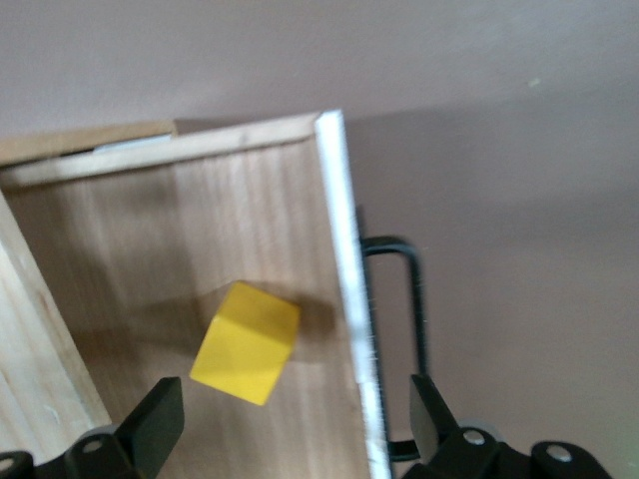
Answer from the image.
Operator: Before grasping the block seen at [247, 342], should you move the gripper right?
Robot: no
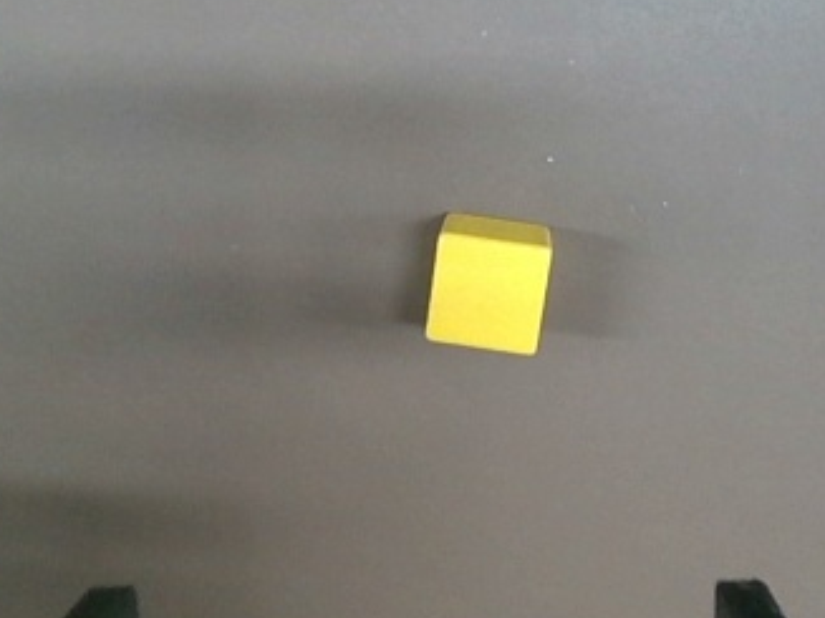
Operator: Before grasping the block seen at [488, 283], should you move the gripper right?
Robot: yes
